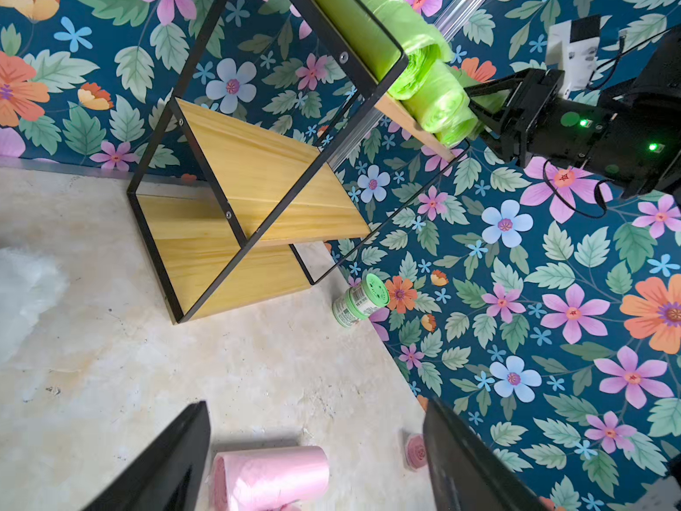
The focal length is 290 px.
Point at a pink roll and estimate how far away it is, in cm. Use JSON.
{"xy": [262, 479], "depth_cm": 30.6}
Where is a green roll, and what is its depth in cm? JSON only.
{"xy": [433, 106], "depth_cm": 26.7}
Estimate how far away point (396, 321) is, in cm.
75.6
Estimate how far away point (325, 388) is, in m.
0.495
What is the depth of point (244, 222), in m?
0.305
